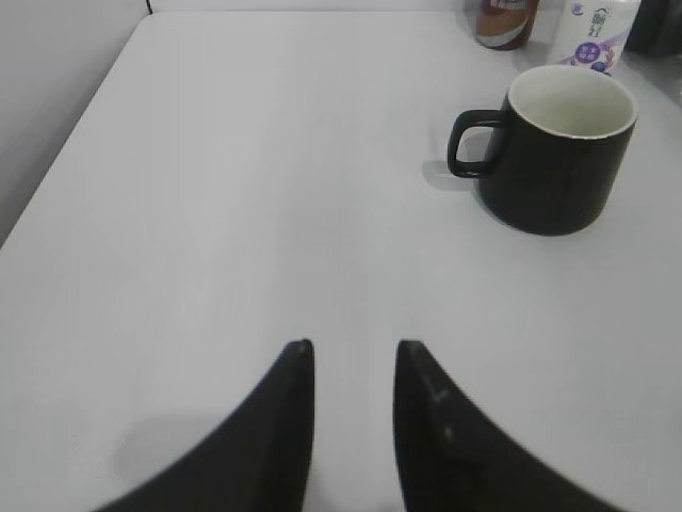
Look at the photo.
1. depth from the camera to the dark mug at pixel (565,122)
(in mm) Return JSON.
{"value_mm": 382}
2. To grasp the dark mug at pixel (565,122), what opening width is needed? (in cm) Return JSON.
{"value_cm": 10.6}
